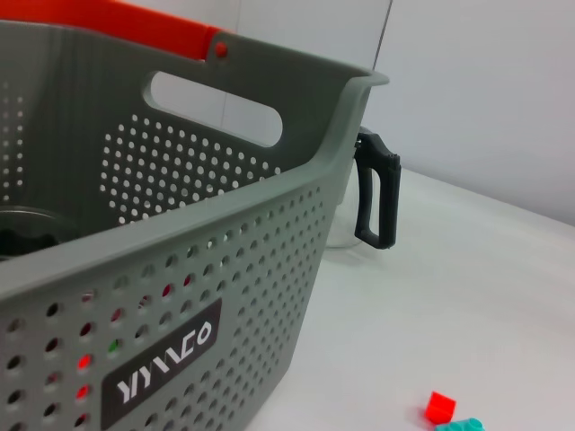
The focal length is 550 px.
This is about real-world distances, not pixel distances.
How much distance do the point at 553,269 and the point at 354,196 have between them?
0.794 ft

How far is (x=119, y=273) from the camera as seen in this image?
0.490 ft

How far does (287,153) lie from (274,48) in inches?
2.54

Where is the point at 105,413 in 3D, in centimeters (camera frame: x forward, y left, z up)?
(16.6, 5.3, -5.9)

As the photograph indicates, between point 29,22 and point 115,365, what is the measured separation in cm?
29.3

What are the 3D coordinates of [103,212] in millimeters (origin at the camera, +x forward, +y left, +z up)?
(430, 138, 3)

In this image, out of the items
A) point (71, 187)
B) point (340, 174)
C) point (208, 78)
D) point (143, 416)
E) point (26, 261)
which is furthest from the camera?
point (71, 187)

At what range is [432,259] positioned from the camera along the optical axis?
579 millimetres

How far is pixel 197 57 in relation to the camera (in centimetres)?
37.1

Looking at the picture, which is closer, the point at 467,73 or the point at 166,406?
the point at 166,406

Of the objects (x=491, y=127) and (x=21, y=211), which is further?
(x=491, y=127)

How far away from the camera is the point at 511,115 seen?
823 mm

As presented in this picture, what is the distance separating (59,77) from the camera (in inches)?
15.55

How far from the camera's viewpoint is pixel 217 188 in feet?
1.26

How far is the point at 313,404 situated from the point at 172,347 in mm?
174

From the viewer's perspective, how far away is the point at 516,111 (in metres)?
0.82

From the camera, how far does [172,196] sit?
40.4 cm

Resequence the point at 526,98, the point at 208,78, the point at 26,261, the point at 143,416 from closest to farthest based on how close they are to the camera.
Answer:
the point at 26,261
the point at 143,416
the point at 208,78
the point at 526,98

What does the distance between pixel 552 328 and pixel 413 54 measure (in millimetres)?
511

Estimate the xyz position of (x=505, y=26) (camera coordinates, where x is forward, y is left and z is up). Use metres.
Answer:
(0.794, -0.322, 0.273)

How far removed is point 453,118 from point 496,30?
0.14 meters

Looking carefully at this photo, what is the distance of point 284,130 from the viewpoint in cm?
34.8

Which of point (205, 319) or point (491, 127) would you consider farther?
point (491, 127)
